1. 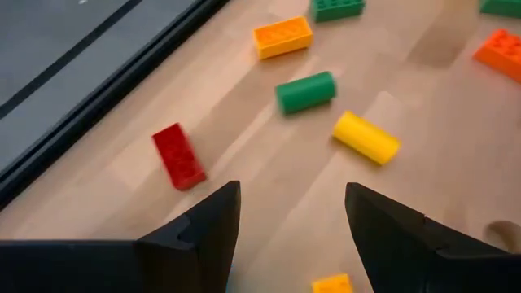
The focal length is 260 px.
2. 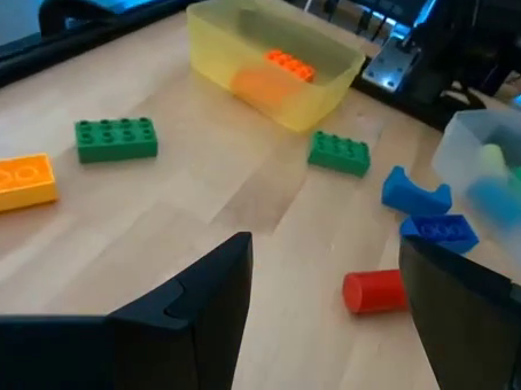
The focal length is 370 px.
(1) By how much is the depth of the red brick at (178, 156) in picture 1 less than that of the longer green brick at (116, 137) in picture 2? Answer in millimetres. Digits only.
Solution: 47
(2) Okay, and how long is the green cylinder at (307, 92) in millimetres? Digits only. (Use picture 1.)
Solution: 65
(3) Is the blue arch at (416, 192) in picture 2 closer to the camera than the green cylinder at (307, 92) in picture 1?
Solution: no
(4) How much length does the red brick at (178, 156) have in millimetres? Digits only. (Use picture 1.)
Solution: 68
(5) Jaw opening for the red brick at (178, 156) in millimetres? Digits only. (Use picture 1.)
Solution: 32
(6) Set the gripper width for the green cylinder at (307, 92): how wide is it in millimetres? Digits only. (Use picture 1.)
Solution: 32
